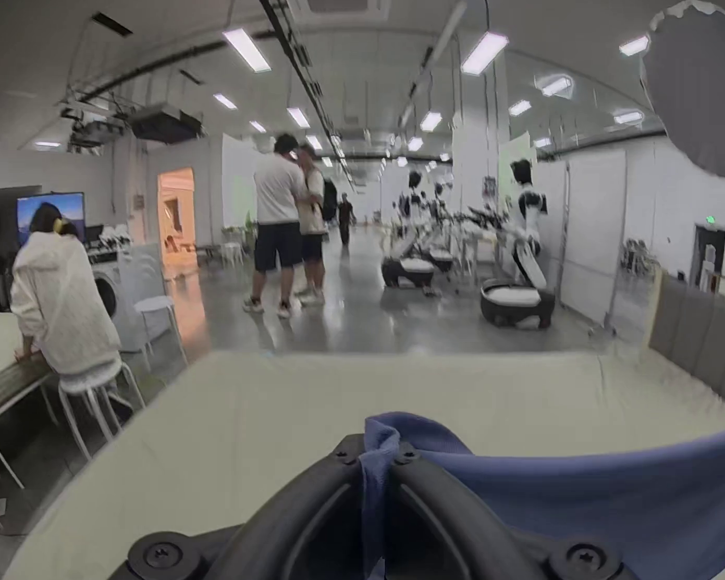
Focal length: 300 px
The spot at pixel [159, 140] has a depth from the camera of 5.487 m.
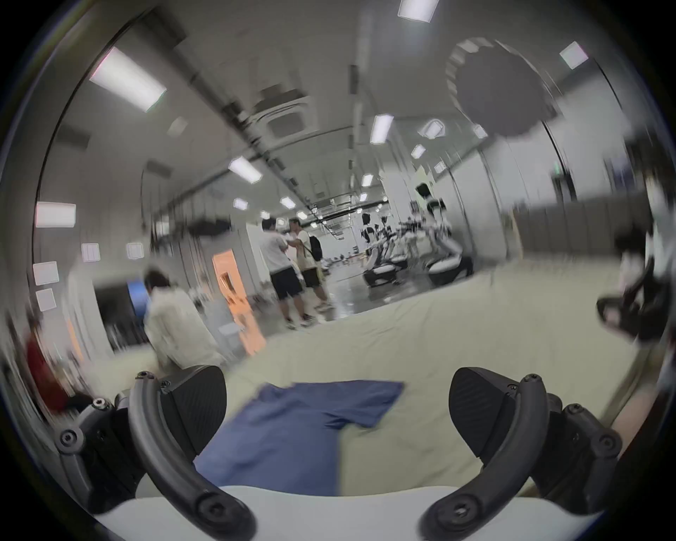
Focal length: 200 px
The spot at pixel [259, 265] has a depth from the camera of 7.360 m.
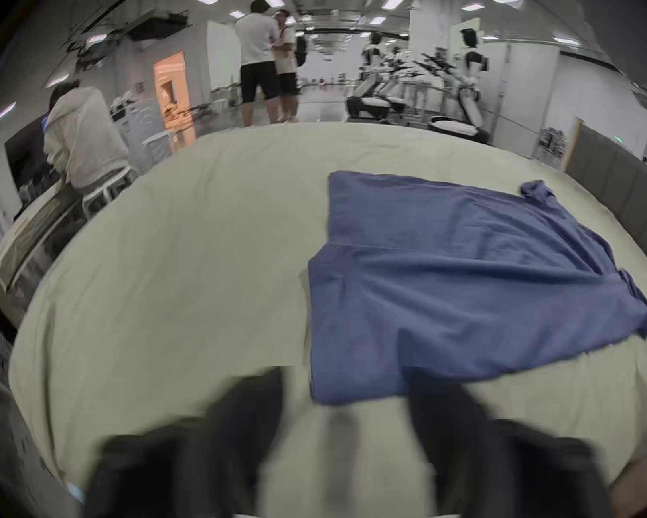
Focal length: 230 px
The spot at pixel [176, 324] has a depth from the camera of 0.186 m.
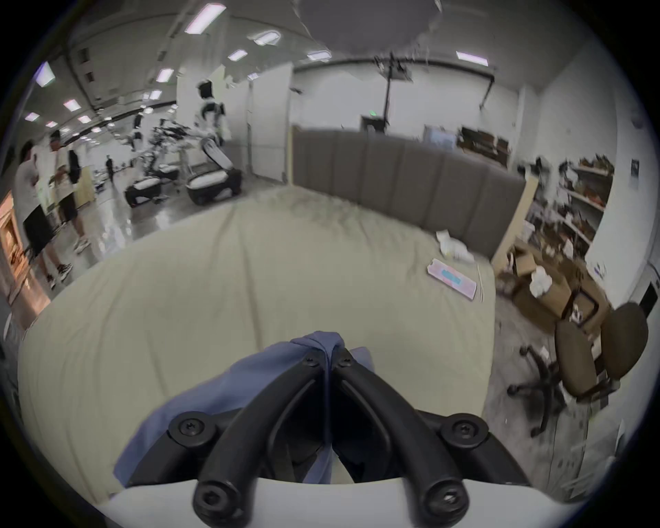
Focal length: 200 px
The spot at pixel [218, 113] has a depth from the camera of 1.533 m.
